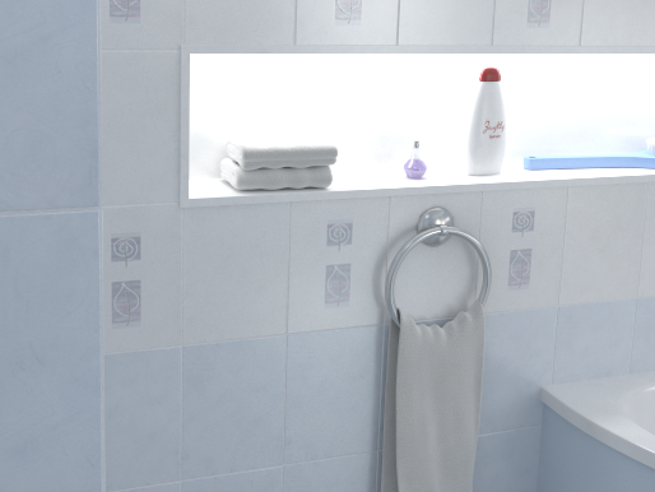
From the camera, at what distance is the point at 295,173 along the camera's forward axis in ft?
8.53

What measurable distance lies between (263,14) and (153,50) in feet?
0.84

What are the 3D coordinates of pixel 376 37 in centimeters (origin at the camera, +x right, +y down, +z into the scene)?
(11, -48, 257)

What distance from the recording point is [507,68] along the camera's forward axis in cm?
295

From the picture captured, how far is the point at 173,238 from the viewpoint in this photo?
2.50m

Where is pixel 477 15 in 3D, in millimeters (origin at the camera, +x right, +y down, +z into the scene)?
(355, -545, 2655)

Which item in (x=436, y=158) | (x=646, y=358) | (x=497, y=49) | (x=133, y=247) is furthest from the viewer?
(x=646, y=358)

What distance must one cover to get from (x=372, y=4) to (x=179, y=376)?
954 mm

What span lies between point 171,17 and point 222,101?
33cm

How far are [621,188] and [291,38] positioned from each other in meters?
1.01

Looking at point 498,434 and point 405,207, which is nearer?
point 405,207

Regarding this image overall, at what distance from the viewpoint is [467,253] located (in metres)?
2.81

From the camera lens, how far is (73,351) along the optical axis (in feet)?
3.20

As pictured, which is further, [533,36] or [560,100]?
[560,100]

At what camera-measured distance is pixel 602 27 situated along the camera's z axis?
2.80m

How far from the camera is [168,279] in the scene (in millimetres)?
2523

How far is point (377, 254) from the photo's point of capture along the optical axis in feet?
8.90

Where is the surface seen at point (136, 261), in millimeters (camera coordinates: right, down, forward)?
(-417, 34, 2485)

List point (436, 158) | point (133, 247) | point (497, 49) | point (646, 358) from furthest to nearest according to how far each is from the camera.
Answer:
1. point (646, 358)
2. point (436, 158)
3. point (497, 49)
4. point (133, 247)

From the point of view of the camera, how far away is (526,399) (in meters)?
3.00

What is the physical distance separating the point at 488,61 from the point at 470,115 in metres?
0.19

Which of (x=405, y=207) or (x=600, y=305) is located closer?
(x=405, y=207)

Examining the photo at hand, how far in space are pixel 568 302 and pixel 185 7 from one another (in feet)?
4.22
